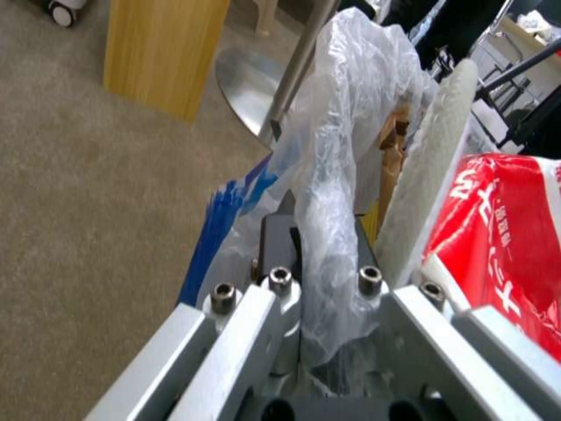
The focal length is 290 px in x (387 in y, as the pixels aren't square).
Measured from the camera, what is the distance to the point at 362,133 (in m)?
0.14

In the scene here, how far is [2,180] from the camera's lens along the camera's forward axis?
1.636 ft

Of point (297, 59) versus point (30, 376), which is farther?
point (297, 59)

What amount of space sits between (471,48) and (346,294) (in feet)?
7.88

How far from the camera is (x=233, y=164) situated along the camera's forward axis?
0.85 meters

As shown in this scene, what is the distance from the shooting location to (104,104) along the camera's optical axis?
0.70m

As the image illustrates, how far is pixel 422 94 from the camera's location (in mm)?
176

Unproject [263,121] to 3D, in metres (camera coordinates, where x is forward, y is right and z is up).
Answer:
(1.039, -0.062, 0.244)

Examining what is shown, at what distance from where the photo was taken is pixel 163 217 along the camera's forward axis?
24.97 inches

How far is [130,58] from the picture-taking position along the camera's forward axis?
2.293 feet

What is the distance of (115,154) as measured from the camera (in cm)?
65.0

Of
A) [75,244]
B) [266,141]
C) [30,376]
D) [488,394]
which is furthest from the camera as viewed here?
[266,141]

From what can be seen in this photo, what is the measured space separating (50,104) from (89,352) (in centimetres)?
44.7

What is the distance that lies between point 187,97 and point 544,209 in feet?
2.58

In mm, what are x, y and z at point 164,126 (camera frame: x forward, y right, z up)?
(778, -317, 174)

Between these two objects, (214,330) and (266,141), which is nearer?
(214,330)

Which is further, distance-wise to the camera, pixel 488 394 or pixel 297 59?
pixel 297 59

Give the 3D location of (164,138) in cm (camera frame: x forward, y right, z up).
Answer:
(75.5, -30.8, 14.4)

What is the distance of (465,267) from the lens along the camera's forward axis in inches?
4.88

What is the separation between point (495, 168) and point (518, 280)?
1.99 inches

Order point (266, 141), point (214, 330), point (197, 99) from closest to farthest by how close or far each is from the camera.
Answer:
point (214, 330) → point (197, 99) → point (266, 141)

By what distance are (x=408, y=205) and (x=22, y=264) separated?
0.58 meters

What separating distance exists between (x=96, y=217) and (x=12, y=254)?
130 mm
